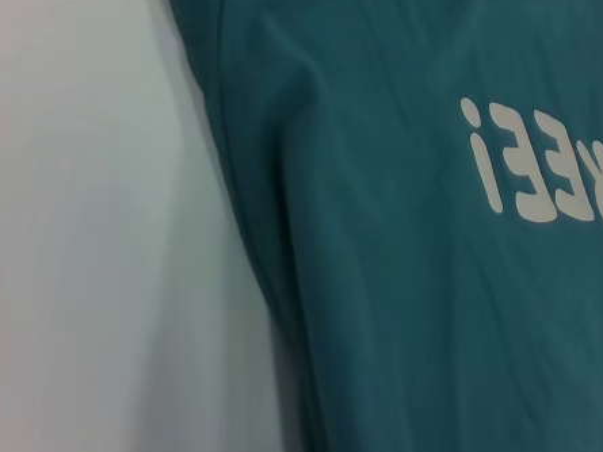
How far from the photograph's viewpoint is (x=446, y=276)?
27.5 cm

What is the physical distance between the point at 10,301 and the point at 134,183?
4.6 centimetres

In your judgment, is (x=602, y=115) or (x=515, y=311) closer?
(x=515, y=311)

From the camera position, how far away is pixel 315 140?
9.08 inches

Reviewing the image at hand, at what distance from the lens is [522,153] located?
1.175ft

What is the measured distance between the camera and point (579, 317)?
1.109 feet

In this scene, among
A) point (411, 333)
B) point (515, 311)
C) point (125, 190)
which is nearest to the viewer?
point (125, 190)

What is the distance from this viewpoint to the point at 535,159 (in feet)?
1.202

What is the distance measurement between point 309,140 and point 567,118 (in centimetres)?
22.3

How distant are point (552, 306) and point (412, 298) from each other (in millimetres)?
96

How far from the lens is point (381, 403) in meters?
0.221

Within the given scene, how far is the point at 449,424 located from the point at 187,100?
12.2cm

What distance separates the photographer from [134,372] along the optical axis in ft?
0.603

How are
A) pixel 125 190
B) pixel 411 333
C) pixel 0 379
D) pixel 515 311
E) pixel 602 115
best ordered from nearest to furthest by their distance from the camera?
pixel 0 379
pixel 125 190
pixel 411 333
pixel 515 311
pixel 602 115

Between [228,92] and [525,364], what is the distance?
0.484 feet

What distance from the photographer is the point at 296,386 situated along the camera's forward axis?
21.6cm

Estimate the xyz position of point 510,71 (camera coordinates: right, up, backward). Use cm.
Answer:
(9.6, 7.2, -38.1)

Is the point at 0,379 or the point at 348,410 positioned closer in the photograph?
the point at 0,379

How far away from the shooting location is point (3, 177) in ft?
0.587

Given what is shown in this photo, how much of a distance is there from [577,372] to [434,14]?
15.7 centimetres

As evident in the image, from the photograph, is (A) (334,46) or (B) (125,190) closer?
(B) (125,190)

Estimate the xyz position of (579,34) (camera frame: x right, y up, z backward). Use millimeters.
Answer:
(156, 108, -462)

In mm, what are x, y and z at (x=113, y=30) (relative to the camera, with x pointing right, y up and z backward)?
(-48, 51, -216)
